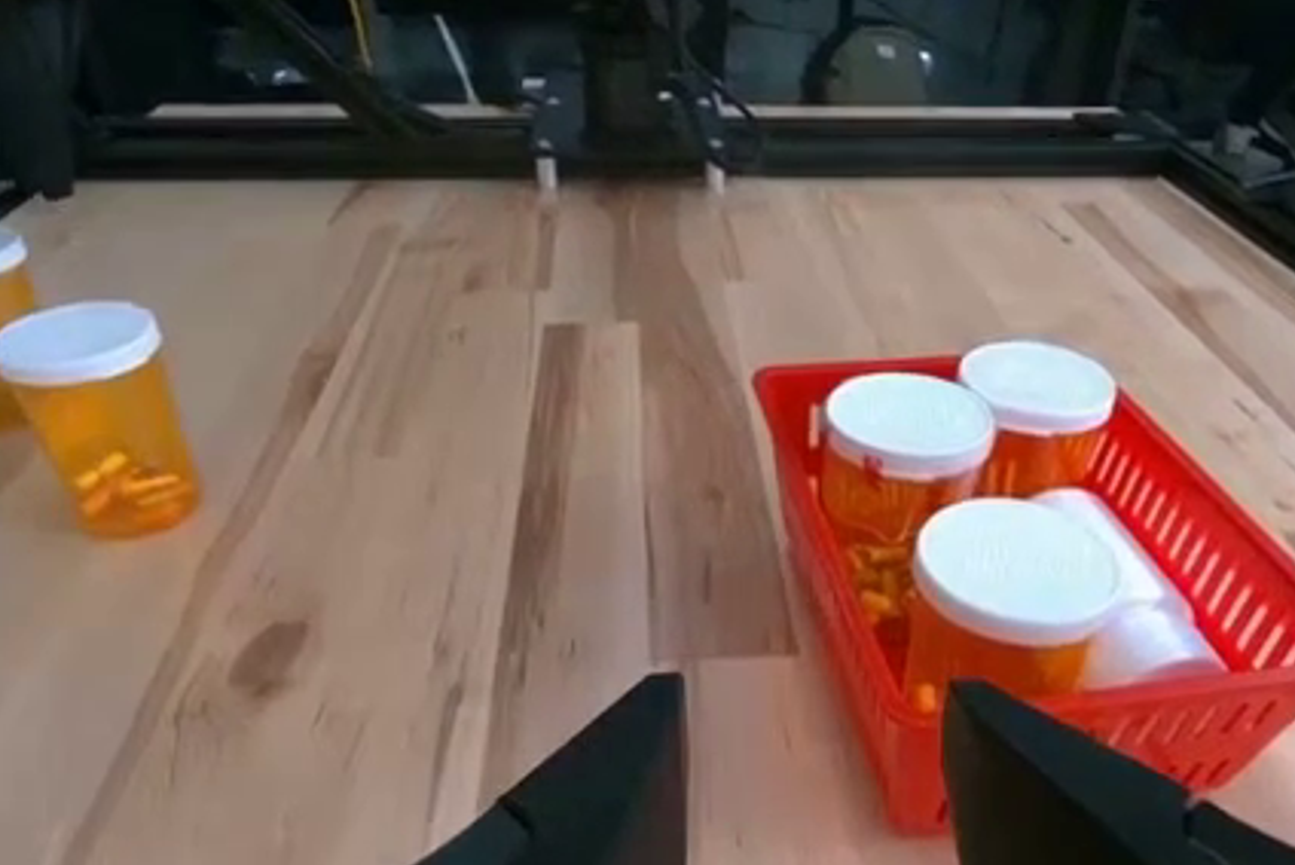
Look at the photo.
Prompt: If the pill bottle near (77, 356) were pushed sideways toward the image's middle, would it go right or left?
Response: right

Prompt: If a push sent the pill bottle near (77, 356) sliding away from the white cap near (1012, 566), which direction would it head from the camera's viewpoint, left or right?
Response: left

